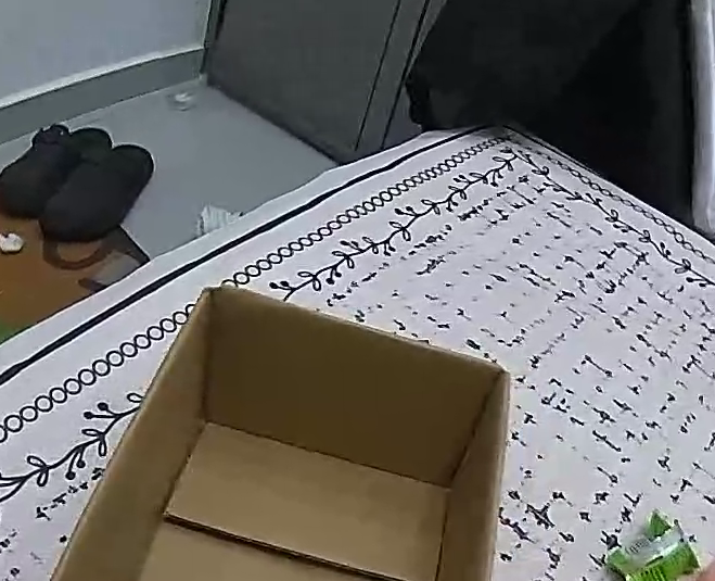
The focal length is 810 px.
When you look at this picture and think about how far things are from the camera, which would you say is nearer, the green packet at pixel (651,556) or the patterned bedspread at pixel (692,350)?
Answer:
green packet
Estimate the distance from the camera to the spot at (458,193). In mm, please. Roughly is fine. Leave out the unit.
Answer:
672
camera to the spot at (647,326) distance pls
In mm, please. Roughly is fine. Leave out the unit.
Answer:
596
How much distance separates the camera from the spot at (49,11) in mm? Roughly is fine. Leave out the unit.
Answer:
1351
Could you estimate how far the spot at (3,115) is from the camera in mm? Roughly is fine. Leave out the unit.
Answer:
1373
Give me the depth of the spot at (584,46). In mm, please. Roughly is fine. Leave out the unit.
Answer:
693
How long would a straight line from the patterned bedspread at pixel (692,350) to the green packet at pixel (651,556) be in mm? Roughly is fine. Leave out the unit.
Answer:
231
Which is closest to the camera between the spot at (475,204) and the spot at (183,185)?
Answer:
spot at (475,204)
